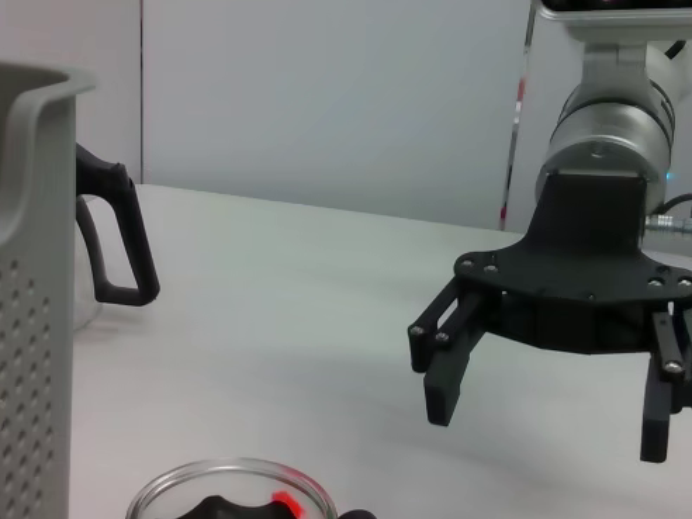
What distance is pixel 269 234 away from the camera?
0.783 meters

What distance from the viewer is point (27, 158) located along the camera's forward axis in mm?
258

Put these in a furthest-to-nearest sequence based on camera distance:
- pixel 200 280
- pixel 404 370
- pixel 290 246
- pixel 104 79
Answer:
pixel 104 79
pixel 290 246
pixel 200 280
pixel 404 370

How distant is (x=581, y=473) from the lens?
1.463 feet

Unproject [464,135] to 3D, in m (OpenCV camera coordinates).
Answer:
(0.125, -0.131, 0.898)

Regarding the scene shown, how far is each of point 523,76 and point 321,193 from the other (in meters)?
0.247

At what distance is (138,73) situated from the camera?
92.0 cm

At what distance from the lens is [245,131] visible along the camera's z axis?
3.041 feet

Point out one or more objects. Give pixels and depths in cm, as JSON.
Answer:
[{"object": "white table", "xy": [338, 342], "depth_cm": 57.2}]

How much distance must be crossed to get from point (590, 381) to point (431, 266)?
0.214 metres

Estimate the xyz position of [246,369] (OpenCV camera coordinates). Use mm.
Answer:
(-61, 67, 527)

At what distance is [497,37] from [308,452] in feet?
1.830

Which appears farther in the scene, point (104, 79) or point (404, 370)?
point (104, 79)

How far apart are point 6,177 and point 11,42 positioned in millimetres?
493

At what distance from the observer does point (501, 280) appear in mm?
341

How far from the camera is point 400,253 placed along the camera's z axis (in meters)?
0.757

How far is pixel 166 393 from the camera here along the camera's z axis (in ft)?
1.615
